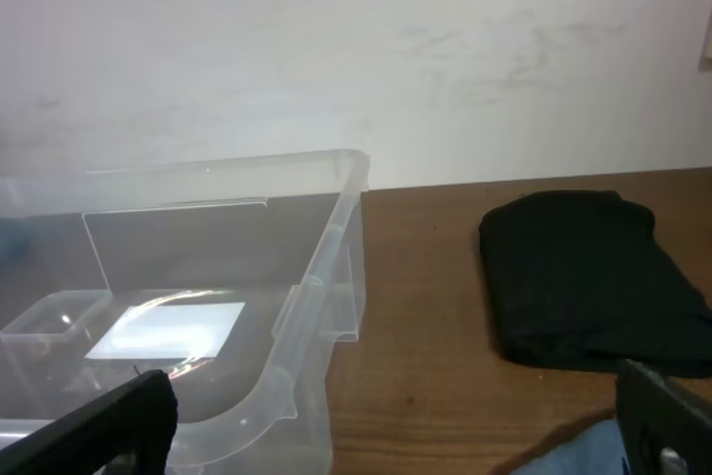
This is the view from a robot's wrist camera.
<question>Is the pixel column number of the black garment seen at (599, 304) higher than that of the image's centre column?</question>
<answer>yes</answer>
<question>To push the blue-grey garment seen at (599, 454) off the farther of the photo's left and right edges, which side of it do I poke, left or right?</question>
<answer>right</answer>
